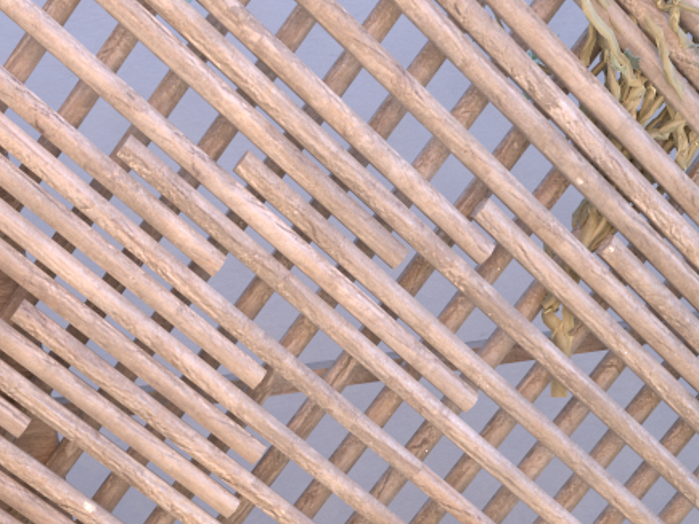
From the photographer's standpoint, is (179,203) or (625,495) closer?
(179,203)

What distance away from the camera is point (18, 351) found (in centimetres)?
171

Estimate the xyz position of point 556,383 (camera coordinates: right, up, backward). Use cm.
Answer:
(29, -17, -193)

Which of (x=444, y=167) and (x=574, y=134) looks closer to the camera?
(x=574, y=134)

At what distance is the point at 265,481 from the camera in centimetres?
186

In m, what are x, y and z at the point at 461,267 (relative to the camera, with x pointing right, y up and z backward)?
(0.15, -0.01, -1.85)

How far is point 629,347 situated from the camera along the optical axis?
6.26ft

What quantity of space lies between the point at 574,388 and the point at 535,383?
66 millimetres

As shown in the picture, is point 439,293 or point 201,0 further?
point 439,293

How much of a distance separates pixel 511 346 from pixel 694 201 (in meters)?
0.30

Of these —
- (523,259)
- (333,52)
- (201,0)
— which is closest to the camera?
(201,0)

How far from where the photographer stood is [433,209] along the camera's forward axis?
1.83 m

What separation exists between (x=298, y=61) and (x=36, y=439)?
585mm

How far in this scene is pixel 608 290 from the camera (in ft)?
6.23

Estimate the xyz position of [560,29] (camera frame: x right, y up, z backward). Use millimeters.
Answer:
(473, 485, -3327)

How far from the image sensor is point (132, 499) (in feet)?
10.7

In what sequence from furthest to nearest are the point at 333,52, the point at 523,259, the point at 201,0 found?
1. the point at 333,52
2. the point at 523,259
3. the point at 201,0

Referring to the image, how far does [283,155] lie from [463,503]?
1.71 ft

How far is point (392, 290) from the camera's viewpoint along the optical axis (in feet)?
5.99

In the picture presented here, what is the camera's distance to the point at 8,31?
3.17m

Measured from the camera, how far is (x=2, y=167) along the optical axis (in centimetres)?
170

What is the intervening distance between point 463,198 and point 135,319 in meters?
0.48

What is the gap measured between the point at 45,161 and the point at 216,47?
0.25m
